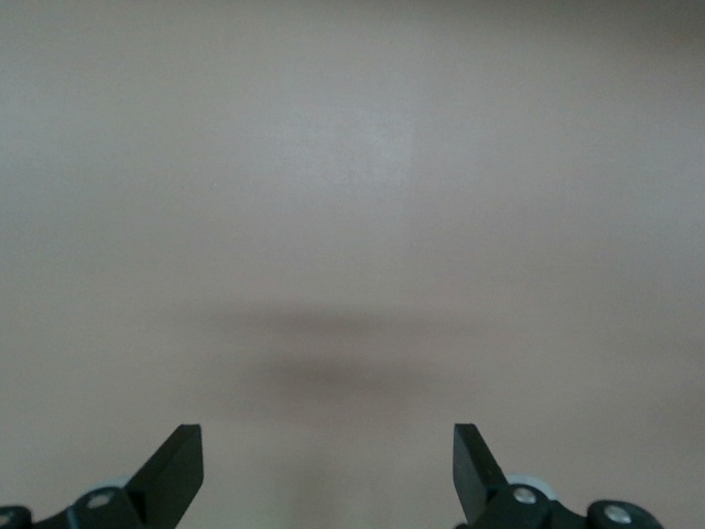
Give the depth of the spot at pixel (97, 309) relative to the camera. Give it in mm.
614

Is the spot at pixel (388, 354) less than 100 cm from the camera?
Yes.

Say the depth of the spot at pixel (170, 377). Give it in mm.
627

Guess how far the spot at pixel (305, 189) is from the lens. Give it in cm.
59.3

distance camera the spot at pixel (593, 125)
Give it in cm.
58.1

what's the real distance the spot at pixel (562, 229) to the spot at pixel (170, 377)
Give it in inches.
23.9

